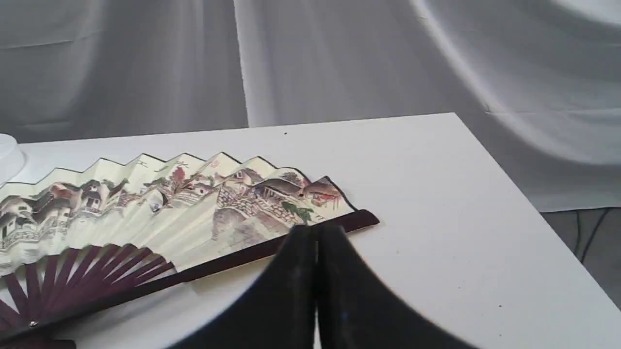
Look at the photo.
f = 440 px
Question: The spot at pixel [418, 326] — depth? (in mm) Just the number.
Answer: 68

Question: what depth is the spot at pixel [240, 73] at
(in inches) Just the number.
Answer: 55.9

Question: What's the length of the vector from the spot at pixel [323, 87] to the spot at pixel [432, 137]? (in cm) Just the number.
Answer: 85.4

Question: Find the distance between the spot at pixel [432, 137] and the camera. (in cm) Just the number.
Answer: 61.2

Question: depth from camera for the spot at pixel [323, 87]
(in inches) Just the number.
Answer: 56.5

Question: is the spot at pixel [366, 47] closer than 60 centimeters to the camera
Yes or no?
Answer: No

